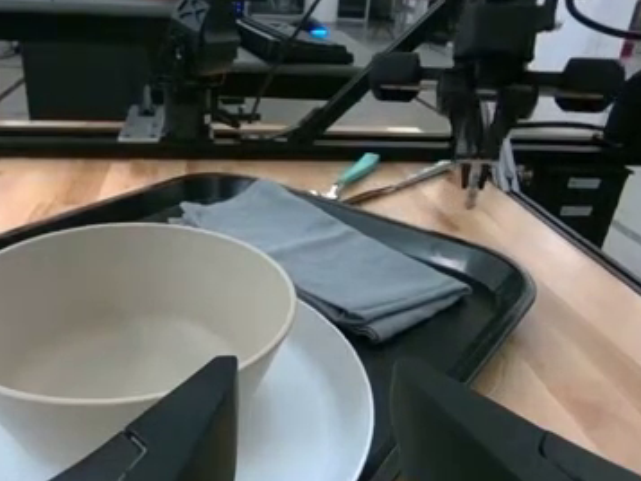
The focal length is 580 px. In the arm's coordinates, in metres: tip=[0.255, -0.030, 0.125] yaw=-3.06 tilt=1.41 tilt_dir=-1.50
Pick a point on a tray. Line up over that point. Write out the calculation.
Tray: pixel (474, 302)
Spot straight below the gripper: below the image
Error right in the image ≈ 0.155 m
Error up in the image ≈ 0.283 m
Image right, in the arm's axes = (cos(yaw), sin(yaw)) = (cos(-3.06), sin(-3.06)) = (-0.997, -0.082)
Image up, in the arm's axes = (-sin(yaw), cos(yaw)) = (0.082, -0.997)
Move = error right · image right + error up · image up = 0.155 · (-0.997, -0.082) + 0.283 · (0.082, -0.997) = (-0.131, -0.295) m
Target = tip + move = (0.255, -0.030) + (-0.131, -0.295) = (0.124, -0.325) m
Distance to move = √((-0.131)² + (-0.295)²) = 0.323 m
Lined up already (within 0.02 m)? 0.323 ≥ 0.02, so no
